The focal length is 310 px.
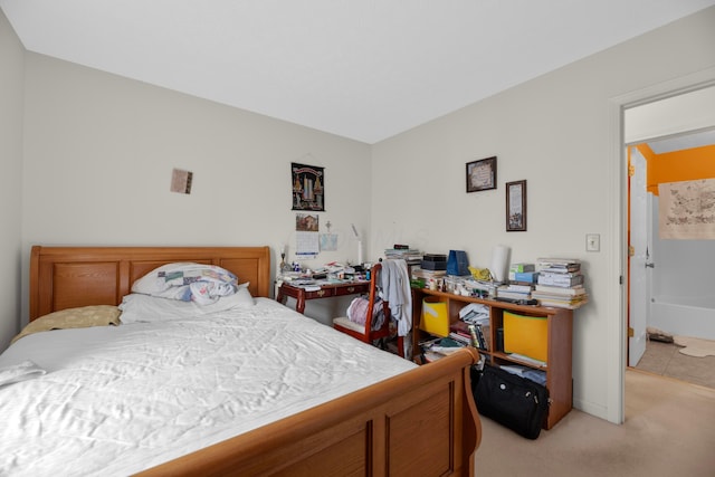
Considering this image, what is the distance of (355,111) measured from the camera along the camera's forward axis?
3037 mm

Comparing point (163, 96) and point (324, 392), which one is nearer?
point (324, 392)

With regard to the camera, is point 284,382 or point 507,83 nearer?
point 284,382

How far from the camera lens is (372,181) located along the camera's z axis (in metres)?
4.00

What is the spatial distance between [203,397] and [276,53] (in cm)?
210

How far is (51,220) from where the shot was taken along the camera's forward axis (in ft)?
7.21

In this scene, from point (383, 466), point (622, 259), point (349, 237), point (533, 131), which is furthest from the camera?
point (349, 237)

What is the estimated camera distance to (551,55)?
213cm

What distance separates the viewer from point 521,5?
167 centimetres

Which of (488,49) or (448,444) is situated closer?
(448,444)

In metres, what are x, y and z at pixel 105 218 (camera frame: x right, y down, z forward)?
(-1.94, -0.15, 2.37)

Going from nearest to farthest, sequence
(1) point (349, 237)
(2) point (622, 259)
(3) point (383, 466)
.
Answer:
(3) point (383, 466), (2) point (622, 259), (1) point (349, 237)

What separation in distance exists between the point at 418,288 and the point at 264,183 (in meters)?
1.84

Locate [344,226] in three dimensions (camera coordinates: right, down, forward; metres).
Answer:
(-0.16, -0.15, 3.73)

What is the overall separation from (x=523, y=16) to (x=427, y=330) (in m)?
2.37

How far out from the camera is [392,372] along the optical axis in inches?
49.9

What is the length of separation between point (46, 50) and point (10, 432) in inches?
100

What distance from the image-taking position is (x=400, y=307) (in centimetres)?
250

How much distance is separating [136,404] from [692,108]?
4029 mm

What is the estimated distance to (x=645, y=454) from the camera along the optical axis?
173 cm

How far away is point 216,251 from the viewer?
9.00 feet

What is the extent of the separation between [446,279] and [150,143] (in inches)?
107

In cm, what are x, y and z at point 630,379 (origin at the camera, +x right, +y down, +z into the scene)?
(229, 118, 259)
